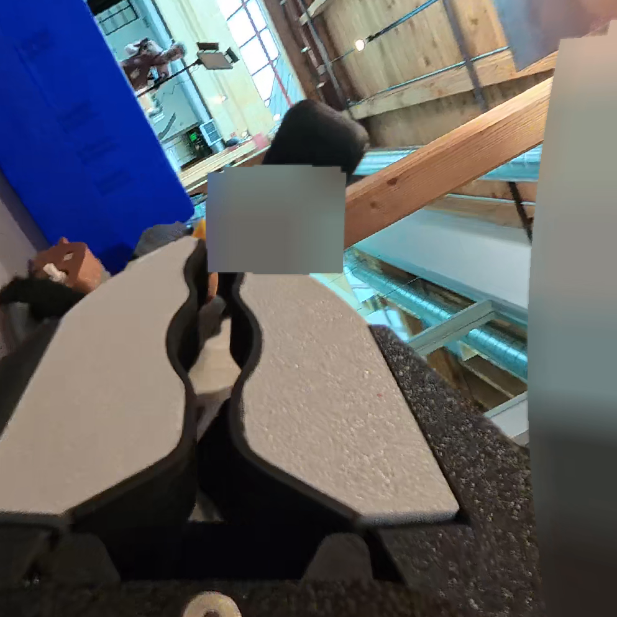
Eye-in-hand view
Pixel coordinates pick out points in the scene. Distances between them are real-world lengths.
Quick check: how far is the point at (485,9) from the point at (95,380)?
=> 441.9 centimetres
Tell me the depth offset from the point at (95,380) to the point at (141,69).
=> 324.8 centimetres
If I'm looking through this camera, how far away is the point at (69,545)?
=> 5.6 centimetres
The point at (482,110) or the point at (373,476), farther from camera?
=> the point at (482,110)
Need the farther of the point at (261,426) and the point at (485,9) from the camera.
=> the point at (485,9)
